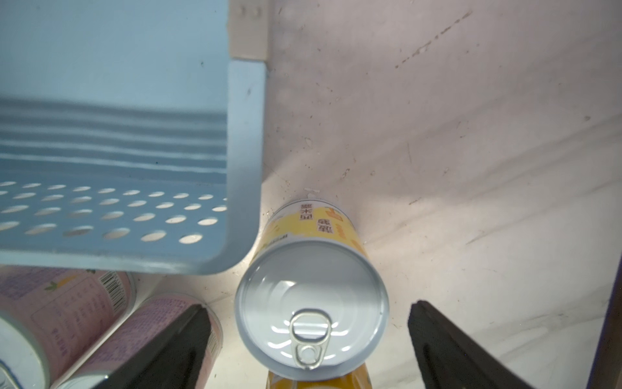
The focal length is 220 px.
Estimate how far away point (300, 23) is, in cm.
13.5
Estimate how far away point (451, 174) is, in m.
0.156
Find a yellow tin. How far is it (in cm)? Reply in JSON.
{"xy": [312, 269], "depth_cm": 10.4}
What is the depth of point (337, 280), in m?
0.104
